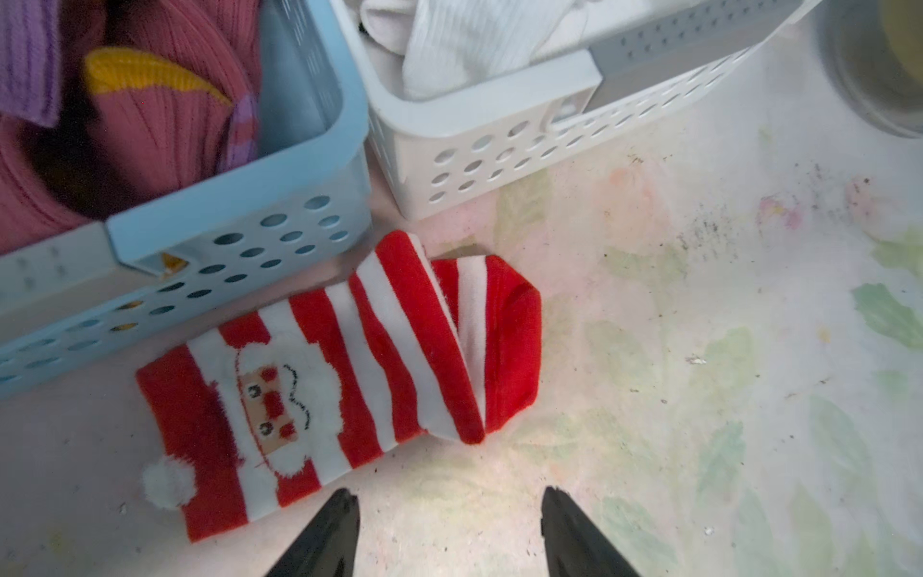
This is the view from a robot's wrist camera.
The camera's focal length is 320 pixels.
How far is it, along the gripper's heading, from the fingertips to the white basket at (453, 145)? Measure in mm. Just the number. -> 46
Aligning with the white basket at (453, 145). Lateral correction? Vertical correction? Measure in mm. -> right 0, up 85
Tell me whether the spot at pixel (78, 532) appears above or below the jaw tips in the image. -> below
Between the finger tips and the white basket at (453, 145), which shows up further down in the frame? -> the finger tips
